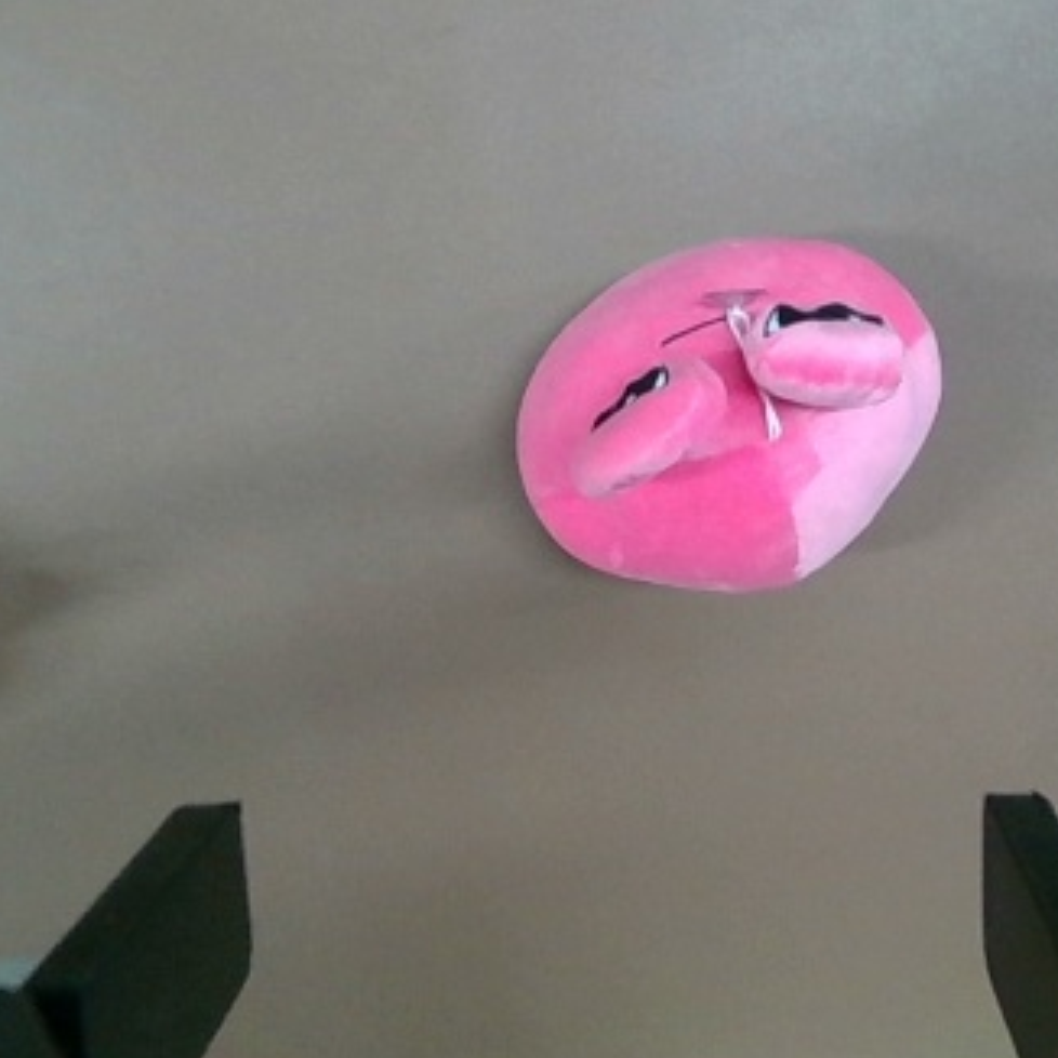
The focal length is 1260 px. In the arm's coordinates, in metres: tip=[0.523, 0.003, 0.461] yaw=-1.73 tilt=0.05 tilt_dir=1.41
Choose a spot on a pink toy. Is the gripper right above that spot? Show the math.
Pink toy: pixel (731, 410)
Spot straight below the gripper: (696, 449)
Gap right in the picture: about 0.012 m
Gap up in the picture: about 0.008 m
Picture right, in the arm's axes = (cos(yaw), sin(yaw)) = (cos(-1.73), sin(-1.73)) = (-0.159, -0.987)
Picture up, in the arm's axes = (-sin(yaw), cos(yaw)) = (0.987, -0.159)
Move = gap right * picture right + gap up * picture up = 0.012 * (-0.159, -0.987) + 0.008 * (0.987, -0.159) = (0.006, -0.013) m
New position = tip + move = (0.523, 0.003) + (0.006, -0.013) = (0.529, -0.010) m
Length of the move = sqrt(0.006^2 + (-0.013)^2) = 0.014 m
Lined up (within 0.02 m)? 0.014 < 0.02, so yes
